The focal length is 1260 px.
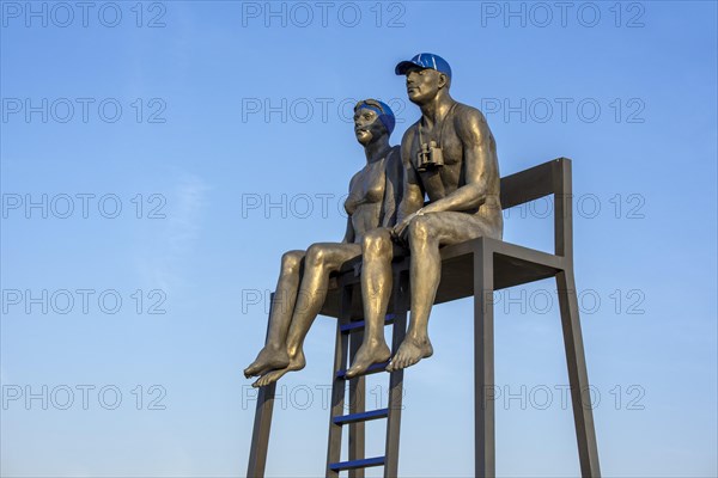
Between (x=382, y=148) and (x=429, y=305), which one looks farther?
(x=382, y=148)

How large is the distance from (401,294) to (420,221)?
642mm

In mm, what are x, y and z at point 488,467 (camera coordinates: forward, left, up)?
(7348, -760, -1341)

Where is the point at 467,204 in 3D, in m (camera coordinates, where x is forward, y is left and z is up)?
(8.22, -0.71, 0.22)

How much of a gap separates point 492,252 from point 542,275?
81cm

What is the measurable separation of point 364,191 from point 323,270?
969 millimetres

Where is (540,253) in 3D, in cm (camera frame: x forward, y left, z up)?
(840, -121, -10)

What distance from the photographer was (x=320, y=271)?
28.0 ft

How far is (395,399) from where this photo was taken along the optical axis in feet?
25.7

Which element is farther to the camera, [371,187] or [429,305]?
[371,187]

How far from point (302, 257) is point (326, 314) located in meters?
0.79

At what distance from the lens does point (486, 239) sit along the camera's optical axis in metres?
7.92

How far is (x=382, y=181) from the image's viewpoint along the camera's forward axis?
9.21m

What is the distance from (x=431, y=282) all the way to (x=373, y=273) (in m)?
0.44

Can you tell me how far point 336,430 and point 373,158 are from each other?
85.2 inches

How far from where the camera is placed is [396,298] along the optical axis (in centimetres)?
833

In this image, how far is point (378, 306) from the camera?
809 centimetres

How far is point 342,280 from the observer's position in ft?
28.6

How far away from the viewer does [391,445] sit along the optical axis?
25.5ft

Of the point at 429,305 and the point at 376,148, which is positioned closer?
the point at 429,305

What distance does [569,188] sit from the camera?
8797 millimetres
